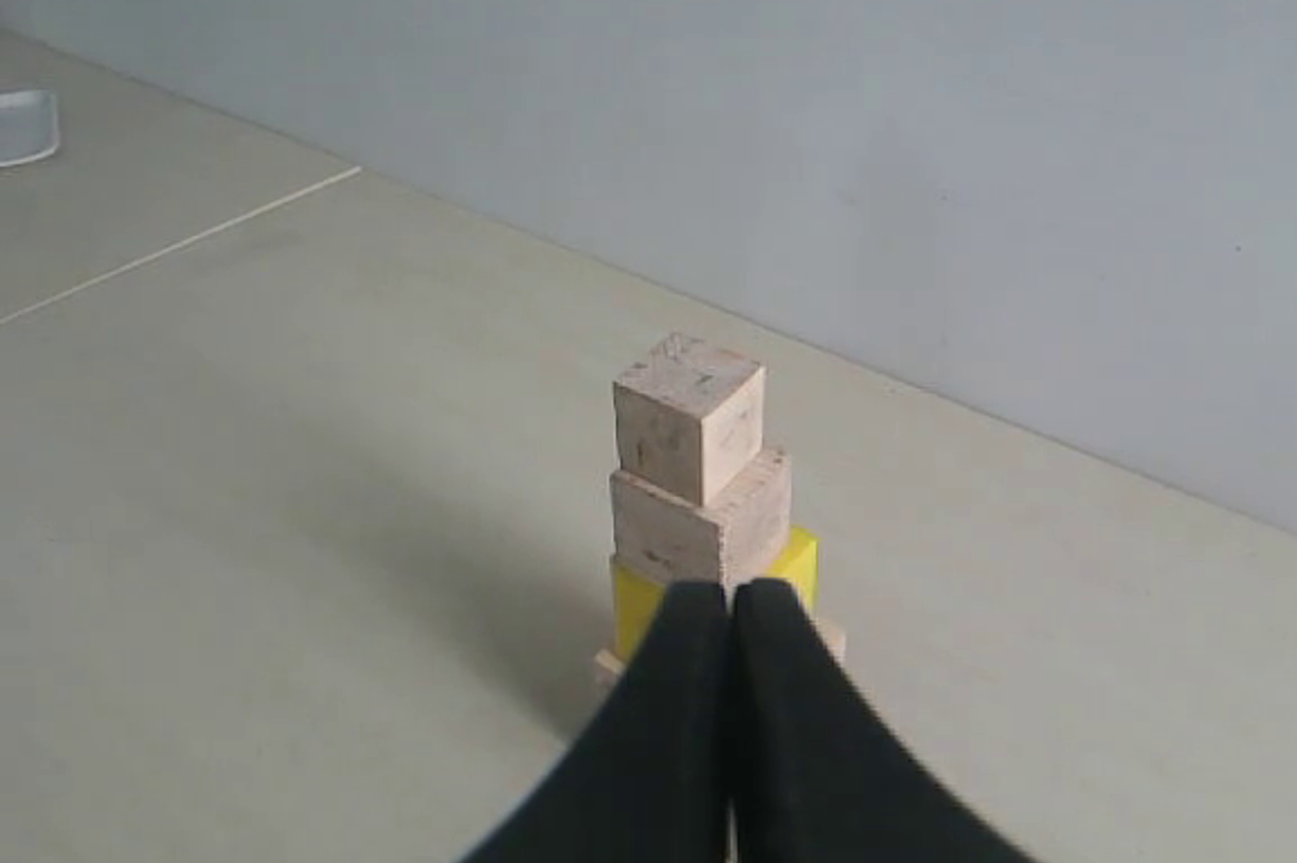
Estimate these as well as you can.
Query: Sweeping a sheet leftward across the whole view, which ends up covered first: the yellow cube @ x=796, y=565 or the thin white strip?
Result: the yellow cube
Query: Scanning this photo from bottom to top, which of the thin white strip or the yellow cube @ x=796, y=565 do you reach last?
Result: the thin white strip
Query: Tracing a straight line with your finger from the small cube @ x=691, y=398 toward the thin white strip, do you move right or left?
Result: left
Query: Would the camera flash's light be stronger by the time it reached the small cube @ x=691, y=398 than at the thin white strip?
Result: yes
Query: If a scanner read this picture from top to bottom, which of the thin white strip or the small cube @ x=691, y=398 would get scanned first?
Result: the thin white strip
